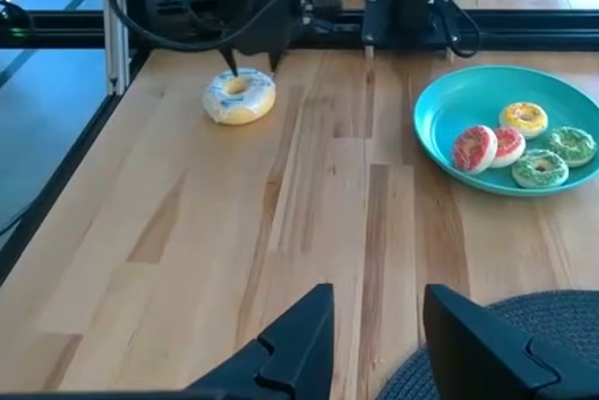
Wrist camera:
[INFO] depth to the pale green iced donut at 570,140: 43.2 centimeters
[INFO] the pale green iced donut at 570,140 width (real): 4.6 centimeters
[INFO] the plate at 462,100 ↔ the pale green iced donut at 570,140 distance: 12.5 centimeters
[INFO] the white iced donut at 239,98 length: 8.2 centimeters
